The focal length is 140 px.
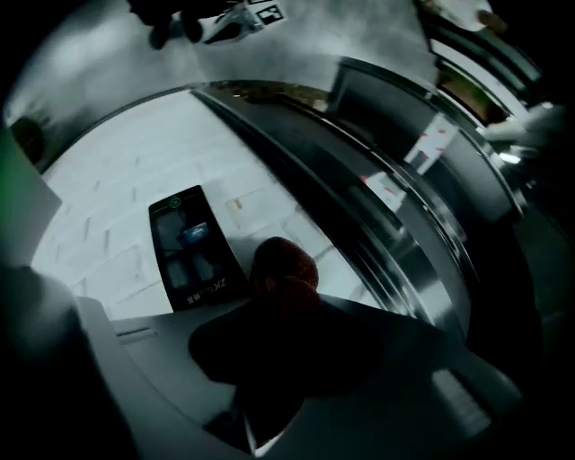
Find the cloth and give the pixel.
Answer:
(282, 269)

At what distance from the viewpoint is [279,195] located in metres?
0.20

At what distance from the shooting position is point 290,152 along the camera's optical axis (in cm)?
19.2

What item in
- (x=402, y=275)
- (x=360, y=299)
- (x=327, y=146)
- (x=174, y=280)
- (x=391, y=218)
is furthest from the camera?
(x=327, y=146)

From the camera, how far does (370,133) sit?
4.469 feet

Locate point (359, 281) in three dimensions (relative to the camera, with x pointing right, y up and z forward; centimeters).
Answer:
(9.2, -6.8, 15.2)

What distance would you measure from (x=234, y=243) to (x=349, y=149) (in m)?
1.01

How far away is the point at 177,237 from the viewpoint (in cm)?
11.2

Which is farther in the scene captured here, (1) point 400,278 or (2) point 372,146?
(2) point 372,146

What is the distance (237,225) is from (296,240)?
75 millimetres

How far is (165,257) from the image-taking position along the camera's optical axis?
10.1 centimetres

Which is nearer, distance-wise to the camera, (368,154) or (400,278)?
(400,278)

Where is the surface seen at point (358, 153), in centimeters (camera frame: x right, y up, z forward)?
(50.9, 53.4, 83.6)

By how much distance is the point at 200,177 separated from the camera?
19.1 cm

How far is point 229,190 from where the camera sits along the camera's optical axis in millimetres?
188

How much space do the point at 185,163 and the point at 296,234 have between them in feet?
0.78

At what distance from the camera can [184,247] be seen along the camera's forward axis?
0.362 feet

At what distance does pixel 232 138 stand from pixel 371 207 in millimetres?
311
